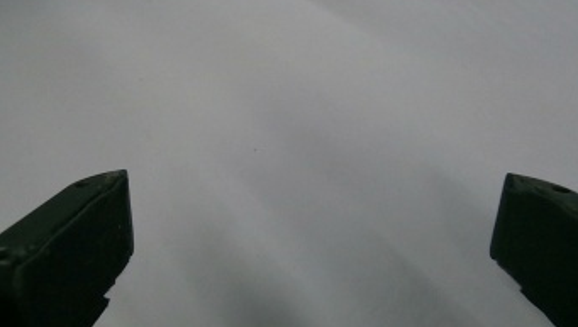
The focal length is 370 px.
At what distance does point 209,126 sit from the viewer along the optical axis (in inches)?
6.42

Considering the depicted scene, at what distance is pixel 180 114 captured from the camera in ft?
0.55

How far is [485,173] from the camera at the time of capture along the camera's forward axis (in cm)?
13.8

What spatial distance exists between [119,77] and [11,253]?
0.506 ft

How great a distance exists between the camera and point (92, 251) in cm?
6.9

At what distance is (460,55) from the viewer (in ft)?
0.57

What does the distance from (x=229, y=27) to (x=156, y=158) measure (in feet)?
0.30

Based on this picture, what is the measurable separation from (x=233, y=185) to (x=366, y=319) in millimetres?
67

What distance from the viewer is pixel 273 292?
12.0 centimetres

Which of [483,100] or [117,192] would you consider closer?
[117,192]

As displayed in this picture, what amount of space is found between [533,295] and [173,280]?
0.10m

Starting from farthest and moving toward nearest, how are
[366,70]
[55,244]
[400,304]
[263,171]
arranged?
[366,70]
[263,171]
[400,304]
[55,244]

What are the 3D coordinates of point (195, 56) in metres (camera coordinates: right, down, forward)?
(-0.050, -0.057, 0.192)

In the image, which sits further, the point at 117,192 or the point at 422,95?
the point at 422,95

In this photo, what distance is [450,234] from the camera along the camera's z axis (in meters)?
0.13

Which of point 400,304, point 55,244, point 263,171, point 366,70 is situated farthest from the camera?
point 366,70

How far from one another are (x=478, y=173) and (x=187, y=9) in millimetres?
182

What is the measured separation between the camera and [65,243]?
0.202 ft

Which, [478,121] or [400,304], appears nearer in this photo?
[400,304]

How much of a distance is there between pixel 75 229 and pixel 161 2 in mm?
201

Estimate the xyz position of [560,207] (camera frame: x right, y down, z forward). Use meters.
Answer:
(0.052, 0.008, 0.072)

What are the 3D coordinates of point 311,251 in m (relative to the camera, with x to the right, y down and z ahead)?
(0.007, 0.030, 0.127)

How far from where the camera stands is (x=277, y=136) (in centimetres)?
15.6
